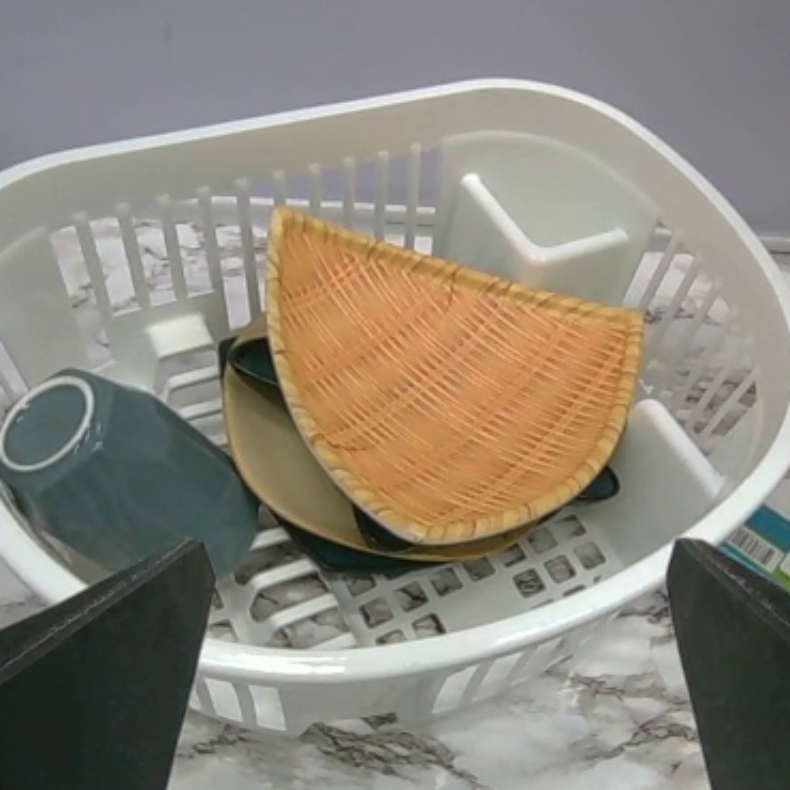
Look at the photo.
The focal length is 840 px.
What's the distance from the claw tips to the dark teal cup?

24.6 centimetres

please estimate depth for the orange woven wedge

48.8 centimetres

